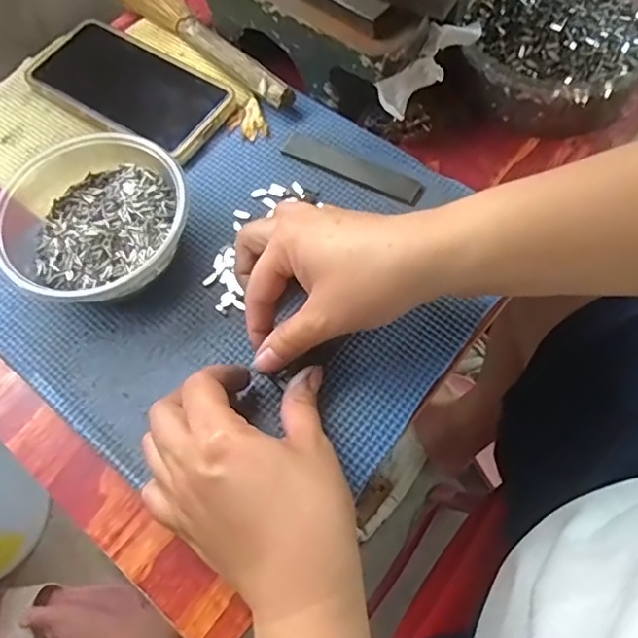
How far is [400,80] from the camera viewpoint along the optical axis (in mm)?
380

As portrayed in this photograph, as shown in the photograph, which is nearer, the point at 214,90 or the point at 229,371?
the point at 229,371

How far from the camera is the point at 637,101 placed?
1.345ft

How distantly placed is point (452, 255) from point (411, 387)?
94 millimetres

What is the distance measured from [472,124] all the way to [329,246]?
0.20 meters

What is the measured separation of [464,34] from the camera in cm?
36.8

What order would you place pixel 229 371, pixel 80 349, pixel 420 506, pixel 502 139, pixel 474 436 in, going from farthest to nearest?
pixel 420 506, pixel 474 436, pixel 502 139, pixel 80 349, pixel 229 371

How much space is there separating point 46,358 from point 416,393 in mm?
224

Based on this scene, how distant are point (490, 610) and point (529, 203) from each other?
25.6 centimetres

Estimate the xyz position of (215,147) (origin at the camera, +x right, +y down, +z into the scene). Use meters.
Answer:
(-0.074, -0.123, 0.404)

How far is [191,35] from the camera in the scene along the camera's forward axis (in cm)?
43.7

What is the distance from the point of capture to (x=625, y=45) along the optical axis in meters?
0.38

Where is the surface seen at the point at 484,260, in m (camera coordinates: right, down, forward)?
(0.076, -0.027, 0.260)

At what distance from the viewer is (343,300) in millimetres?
272

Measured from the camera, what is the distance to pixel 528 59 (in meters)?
0.39

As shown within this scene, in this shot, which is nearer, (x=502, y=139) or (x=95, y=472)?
(x=95, y=472)

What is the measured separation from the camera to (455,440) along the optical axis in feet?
2.70

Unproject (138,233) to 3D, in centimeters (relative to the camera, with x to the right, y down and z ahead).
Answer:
(-11.2, -5.3, 34.9)

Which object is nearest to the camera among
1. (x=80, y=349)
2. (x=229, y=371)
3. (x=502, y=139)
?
(x=229, y=371)

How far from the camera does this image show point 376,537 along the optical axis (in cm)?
100.1

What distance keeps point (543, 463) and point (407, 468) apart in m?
0.52

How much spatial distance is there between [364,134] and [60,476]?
29.7 centimetres

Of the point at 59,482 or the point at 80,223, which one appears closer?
the point at 59,482
